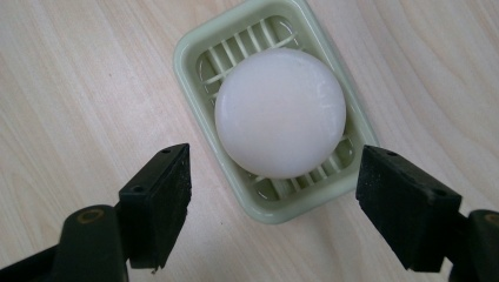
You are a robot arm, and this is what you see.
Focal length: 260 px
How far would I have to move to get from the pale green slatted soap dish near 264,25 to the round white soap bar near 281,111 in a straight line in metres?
0.064 m.
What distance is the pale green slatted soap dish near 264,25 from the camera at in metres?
0.152 m.
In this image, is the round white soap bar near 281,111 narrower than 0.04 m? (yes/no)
No.
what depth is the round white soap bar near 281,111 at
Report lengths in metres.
0.120 m.
